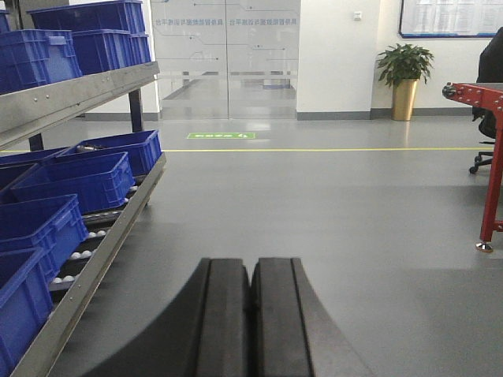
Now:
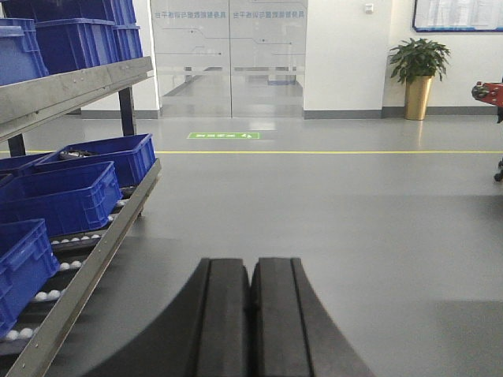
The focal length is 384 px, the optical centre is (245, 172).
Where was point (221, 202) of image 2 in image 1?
[220, 193]
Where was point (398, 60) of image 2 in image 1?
[385, 64]
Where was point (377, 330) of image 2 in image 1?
[355, 291]
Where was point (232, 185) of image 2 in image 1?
[230, 179]
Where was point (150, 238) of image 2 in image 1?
[158, 223]
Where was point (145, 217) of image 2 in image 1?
[151, 205]
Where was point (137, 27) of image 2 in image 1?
[146, 35]
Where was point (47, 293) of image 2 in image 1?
[81, 253]
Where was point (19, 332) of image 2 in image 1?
[62, 278]
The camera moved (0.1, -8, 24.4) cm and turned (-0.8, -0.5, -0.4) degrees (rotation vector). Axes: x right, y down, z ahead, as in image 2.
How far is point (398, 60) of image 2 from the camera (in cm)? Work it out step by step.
Same point in image 1: (385, 64)
Lens distortion: small
With the camera's turn undone = (385, 64) rotated by (0.8, 0.5, 0.4) degrees = (390, 59)
Disparity in x = 390 - 398 = -8 px, too small to triangulate
Depth: about 449.3 cm
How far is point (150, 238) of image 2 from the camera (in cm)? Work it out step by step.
Same point in image 1: (158, 223)
Lens distortion: small
With the camera's turn undone = (158, 223) rotated by (0.8, 0.5, 0.4) degrees = (161, 217)
Disparity in y = 217 - 238 = -21 px
Pixels from centre = 217 - 172 = 45 px
Depth = (focal length * move down - pixels from centre * move ahead) / disparity = (384 * (-8) - 45 * 24.4) / (-21) = (-3072 - 1098) / (-21) = -4170 / (-21) = 198.6 cm
